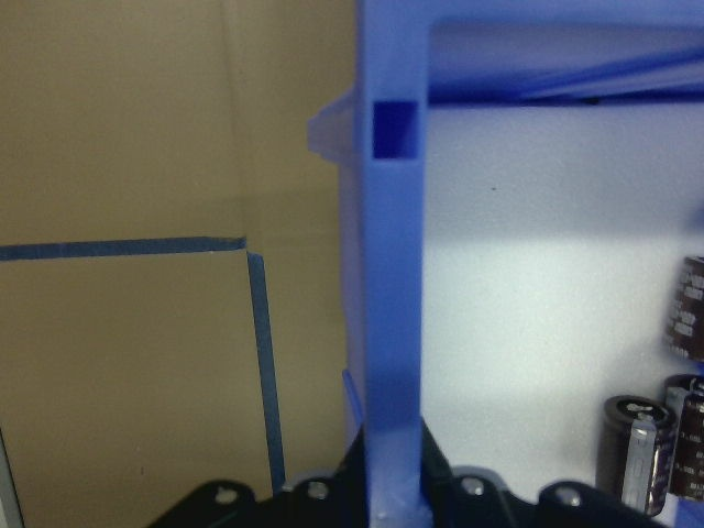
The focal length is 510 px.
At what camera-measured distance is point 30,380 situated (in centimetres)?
34.4

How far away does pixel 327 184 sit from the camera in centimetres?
31.4

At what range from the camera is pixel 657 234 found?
23.8 cm

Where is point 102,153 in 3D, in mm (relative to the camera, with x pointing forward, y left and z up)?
(310, 155, 67)

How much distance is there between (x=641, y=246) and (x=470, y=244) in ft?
0.272

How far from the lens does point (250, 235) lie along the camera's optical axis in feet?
1.057

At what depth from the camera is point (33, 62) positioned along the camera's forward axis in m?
0.298

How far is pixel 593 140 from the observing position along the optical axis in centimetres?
22.2

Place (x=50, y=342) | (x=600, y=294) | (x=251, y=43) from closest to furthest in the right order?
(x=600, y=294) < (x=251, y=43) < (x=50, y=342)

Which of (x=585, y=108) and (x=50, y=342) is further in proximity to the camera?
(x=50, y=342)

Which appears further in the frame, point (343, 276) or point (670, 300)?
point (343, 276)

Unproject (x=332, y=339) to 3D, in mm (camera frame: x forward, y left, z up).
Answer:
(337, 16, -50)

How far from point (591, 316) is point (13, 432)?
0.381m

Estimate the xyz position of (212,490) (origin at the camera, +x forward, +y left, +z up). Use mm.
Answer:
(106, 30, -47)

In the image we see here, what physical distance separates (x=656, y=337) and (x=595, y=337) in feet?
0.103

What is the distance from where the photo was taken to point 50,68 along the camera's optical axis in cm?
29.9

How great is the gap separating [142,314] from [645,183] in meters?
0.298

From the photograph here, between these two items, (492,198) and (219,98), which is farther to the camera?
(219,98)

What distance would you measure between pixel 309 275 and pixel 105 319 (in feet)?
0.455

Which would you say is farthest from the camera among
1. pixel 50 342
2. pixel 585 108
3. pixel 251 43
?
pixel 50 342

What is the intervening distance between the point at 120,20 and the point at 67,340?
0.205m

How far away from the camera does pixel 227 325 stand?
0.335 metres

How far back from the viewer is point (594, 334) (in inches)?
9.87
